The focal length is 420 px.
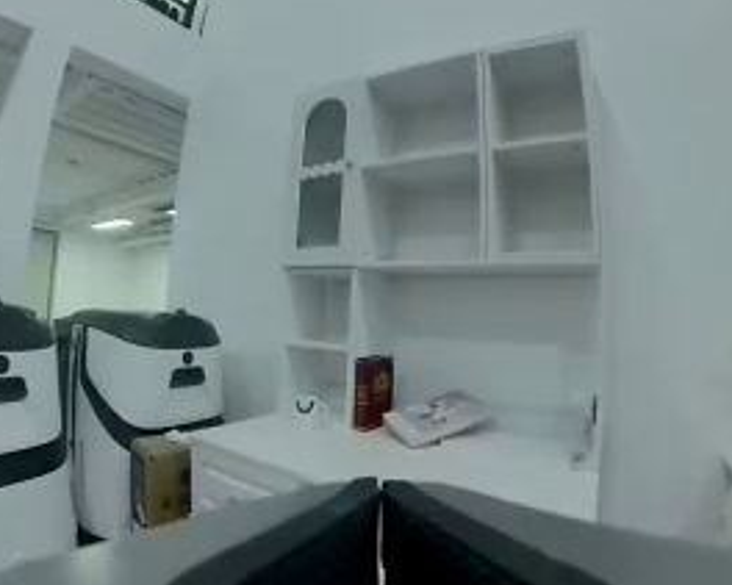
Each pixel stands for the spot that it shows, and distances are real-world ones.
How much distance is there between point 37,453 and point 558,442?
5.140 ft

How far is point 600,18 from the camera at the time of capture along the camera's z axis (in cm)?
114.5

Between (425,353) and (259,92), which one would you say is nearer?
(425,353)

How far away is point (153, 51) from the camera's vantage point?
2.06 m

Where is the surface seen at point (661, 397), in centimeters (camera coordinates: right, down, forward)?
(83.2, 30.7, 102.5)

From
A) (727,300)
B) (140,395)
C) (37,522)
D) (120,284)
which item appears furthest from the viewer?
(120,284)

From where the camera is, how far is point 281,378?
143.7cm

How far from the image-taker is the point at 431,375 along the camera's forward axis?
139.8 centimetres

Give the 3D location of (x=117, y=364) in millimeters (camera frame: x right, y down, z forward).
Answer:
(-885, 263, 1373)

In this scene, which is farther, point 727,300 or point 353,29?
point 353,29

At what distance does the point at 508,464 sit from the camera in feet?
3.21

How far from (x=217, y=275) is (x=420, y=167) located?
1.22 metres

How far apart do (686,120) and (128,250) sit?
5.85 m

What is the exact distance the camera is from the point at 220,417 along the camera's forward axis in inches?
67.29

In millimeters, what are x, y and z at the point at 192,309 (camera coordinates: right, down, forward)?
(-913, 92, 2125)

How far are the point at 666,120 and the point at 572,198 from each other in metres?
0.39

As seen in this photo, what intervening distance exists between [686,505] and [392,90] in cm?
161.3

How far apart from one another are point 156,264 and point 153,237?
1.169ft

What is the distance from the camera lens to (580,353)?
115.1 cm

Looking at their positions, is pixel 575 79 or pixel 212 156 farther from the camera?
pixel 212 156

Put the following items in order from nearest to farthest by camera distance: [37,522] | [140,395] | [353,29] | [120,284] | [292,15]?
[37,522] → [140,395] → [353,29] → [292,15] → [120,284]

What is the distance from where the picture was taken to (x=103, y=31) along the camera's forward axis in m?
1.79

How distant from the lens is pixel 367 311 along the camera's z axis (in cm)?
134.2
